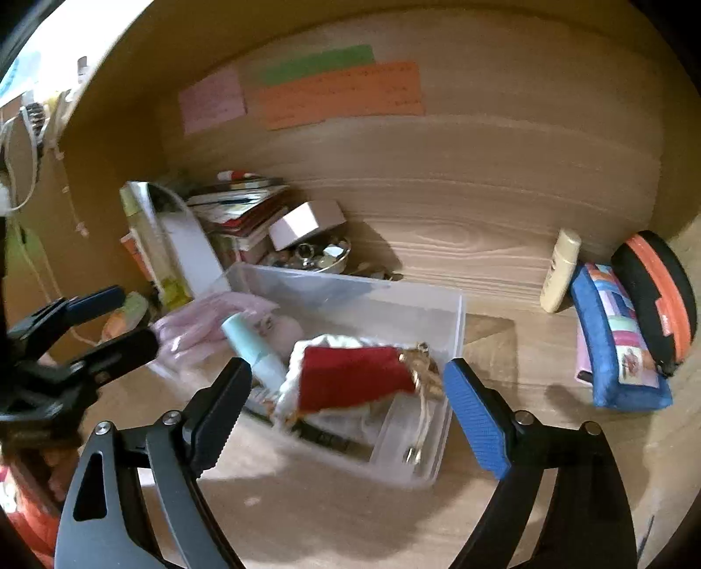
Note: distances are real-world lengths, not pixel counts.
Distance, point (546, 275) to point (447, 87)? 246 mm
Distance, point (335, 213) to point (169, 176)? 338 mm
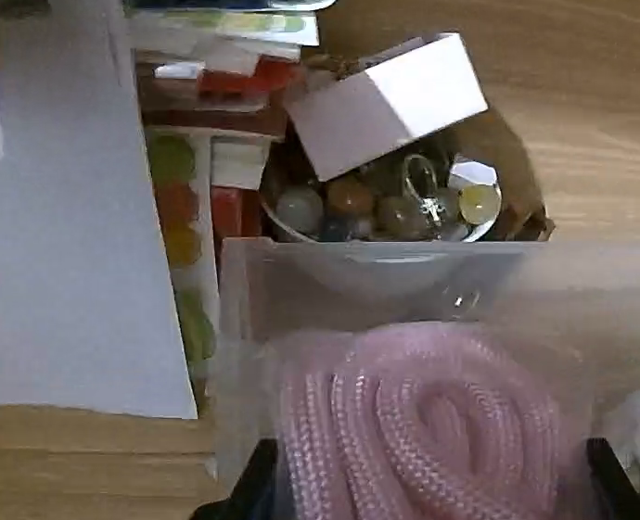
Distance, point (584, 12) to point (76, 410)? 305 mm
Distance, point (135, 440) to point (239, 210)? 99 mm
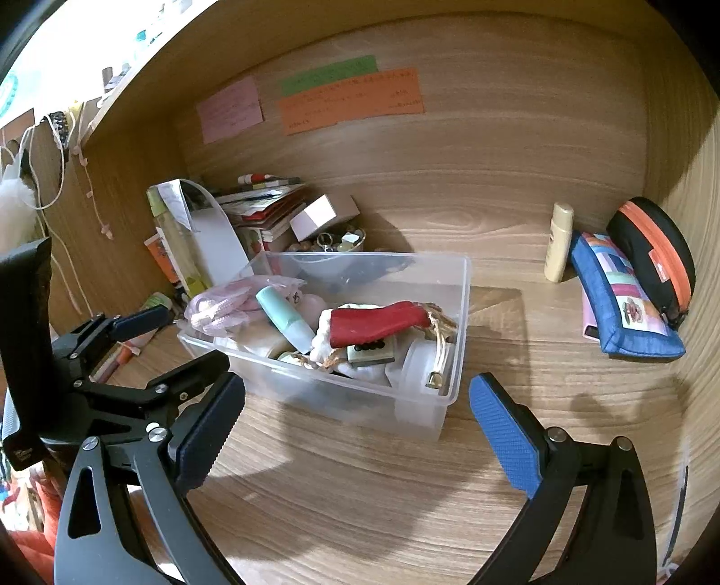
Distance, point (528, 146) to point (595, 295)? 193 mm
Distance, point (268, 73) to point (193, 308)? 351 mm
